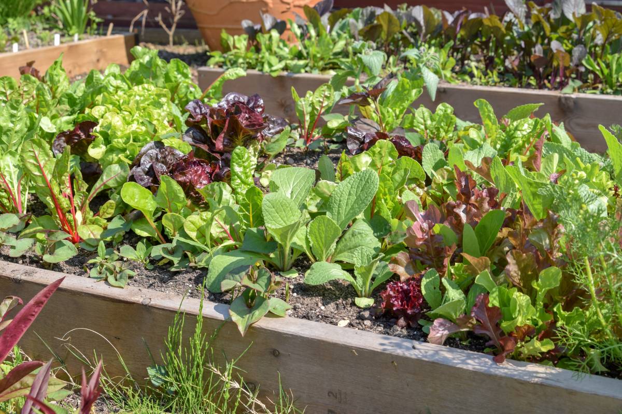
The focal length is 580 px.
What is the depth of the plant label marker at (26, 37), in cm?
498.8
